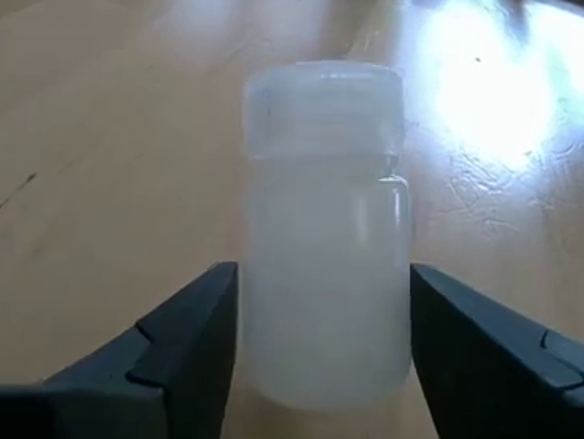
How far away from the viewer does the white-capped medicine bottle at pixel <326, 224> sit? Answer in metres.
That's 0.087 metres.
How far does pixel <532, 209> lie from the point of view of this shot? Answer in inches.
7.8 inches or so.
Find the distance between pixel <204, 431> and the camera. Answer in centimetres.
Close to 8.2 centimetres.
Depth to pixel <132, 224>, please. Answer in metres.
It's roughly 0.144 metres from the lens.
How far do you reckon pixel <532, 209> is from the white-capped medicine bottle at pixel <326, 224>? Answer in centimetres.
My estimate is 14.1 centimetres.
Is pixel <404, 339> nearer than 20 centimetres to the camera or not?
Yes.
